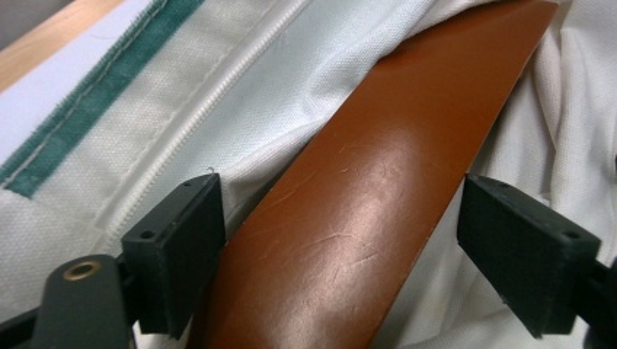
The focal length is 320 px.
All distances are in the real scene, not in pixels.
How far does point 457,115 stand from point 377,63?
0.107 ft

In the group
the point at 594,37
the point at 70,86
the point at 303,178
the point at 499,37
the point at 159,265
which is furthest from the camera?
the point at 70,86

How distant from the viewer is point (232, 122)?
0.097 meters

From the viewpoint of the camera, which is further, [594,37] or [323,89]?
[594,37]

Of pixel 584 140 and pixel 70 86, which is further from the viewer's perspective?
pixel 70 86

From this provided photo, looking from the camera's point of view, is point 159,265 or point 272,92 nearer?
point 159,265

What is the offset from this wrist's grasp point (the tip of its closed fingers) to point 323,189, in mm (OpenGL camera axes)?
(-6, 3, 28)

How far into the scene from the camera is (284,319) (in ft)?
0.240

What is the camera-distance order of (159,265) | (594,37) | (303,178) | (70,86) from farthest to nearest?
(70,86), (594,37), (303,178), (159,265)

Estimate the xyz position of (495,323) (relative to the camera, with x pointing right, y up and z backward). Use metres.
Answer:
(0.065, -0.052, -0.109)

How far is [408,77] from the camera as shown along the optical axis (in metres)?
0.101

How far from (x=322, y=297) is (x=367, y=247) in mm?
16

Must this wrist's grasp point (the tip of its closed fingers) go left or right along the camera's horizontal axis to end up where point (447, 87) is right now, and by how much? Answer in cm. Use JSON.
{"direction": "right", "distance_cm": 3.3}

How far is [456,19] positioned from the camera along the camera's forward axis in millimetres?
121

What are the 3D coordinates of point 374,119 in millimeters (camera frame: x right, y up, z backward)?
(20, 16, -94)

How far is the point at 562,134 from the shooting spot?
128 millimetres

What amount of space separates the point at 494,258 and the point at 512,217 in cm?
1.2

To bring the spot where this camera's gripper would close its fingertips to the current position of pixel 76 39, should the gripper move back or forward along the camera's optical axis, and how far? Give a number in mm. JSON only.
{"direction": "forward", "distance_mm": 133}

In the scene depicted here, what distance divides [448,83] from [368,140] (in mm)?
33

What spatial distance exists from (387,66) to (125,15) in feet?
0.816

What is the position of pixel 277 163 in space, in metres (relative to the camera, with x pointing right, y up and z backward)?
(-0.010, 0.003, -0.098)

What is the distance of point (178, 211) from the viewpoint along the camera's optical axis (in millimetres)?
74

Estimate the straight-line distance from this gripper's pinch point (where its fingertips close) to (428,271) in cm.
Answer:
5.3

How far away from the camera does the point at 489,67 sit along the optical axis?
0.100 m

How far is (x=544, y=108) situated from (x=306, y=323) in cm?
14.4

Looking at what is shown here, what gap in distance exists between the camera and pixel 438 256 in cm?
13.0

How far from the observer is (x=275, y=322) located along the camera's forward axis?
2.89 inches
